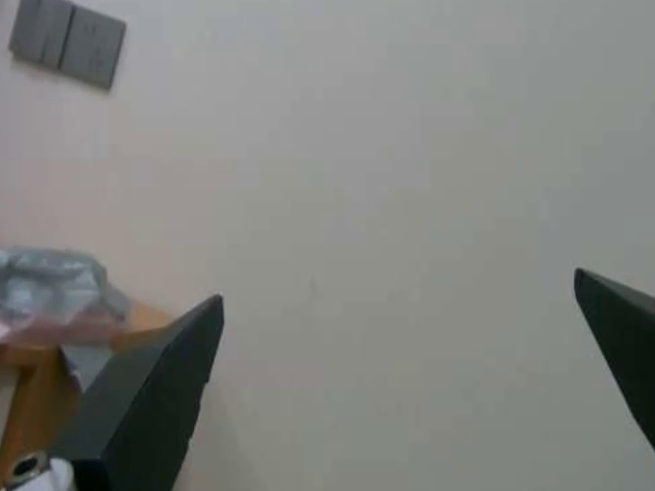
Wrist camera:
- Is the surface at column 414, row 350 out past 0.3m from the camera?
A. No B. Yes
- B. Yes
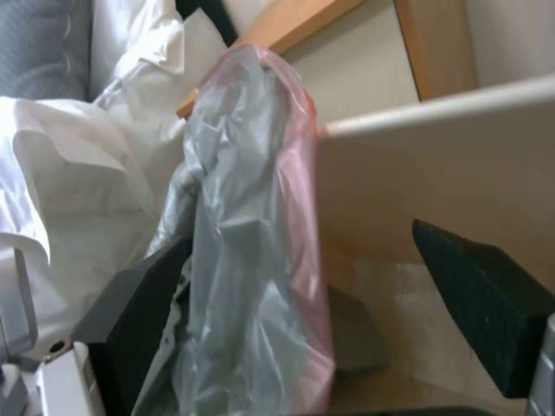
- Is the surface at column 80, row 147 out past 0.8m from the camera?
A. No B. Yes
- A. No
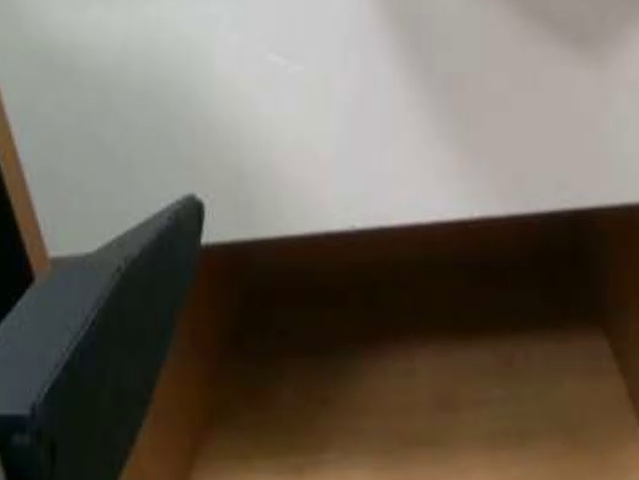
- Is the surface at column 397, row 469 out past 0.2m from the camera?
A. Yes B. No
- A. Yes
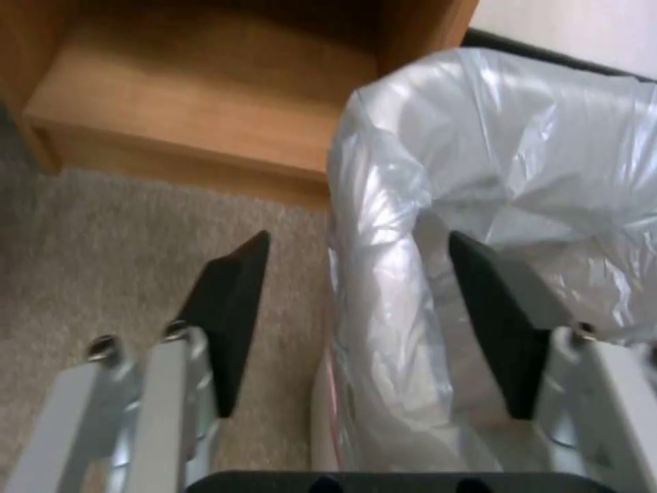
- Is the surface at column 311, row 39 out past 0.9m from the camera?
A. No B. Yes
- A. No
